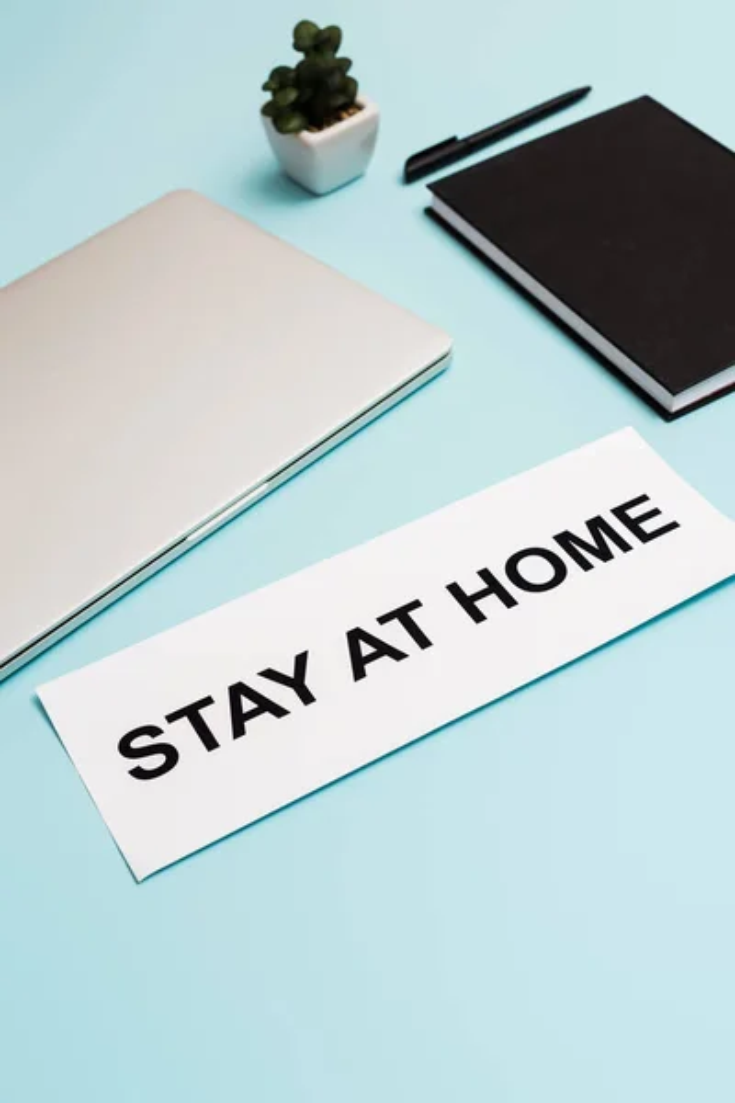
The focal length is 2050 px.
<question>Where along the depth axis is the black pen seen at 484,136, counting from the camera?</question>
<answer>4.4 ft.</answer>
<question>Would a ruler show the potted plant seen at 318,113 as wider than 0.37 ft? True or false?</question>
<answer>False.</answer>
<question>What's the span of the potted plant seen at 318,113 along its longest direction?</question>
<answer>0.4 ft.</answer>
